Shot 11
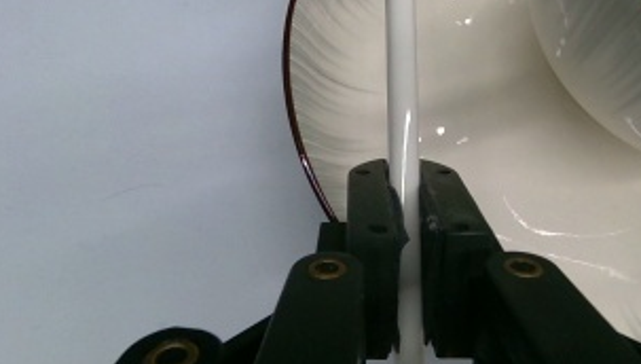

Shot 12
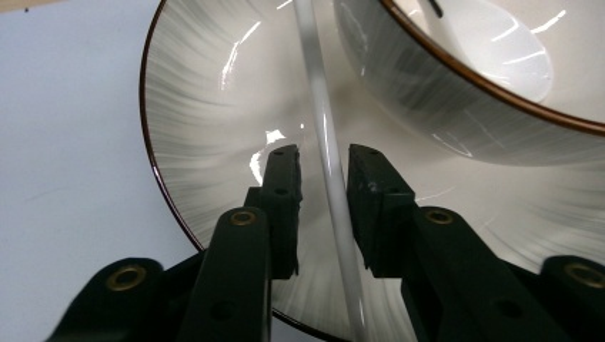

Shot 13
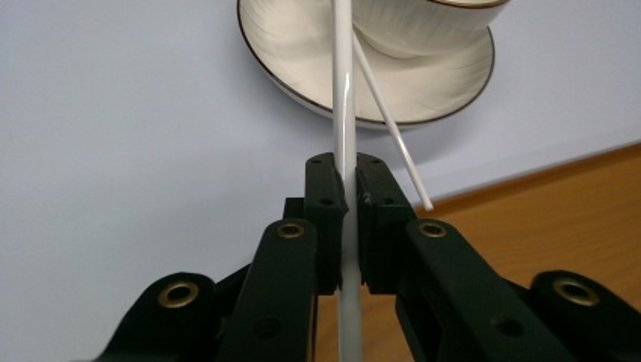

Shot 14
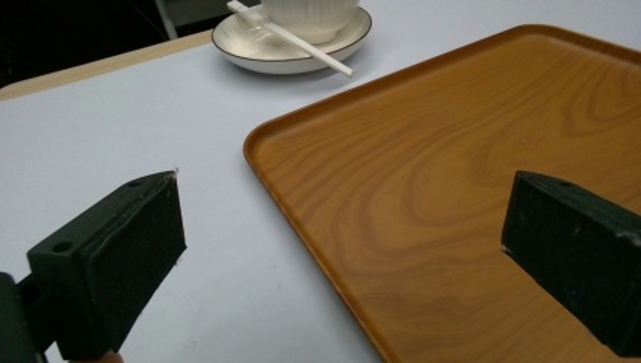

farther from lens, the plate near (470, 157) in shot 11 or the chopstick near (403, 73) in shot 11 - The plate.
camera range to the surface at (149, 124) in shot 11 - 15.8 cm.
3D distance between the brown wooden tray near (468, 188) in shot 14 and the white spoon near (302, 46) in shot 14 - 20.4 cm.
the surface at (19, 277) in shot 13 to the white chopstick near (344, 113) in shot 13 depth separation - 5.4 cm.
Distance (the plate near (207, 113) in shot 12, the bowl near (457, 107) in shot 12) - 9.0 cm.
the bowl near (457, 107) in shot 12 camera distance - 6.8 cm.
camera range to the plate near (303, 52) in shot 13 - 23.6 cm.
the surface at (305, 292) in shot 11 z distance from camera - 6.8 cm.
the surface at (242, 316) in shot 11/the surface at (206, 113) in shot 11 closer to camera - The surface at (242, 316) in shot 11.
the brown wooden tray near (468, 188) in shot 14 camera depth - 22.5 cm.
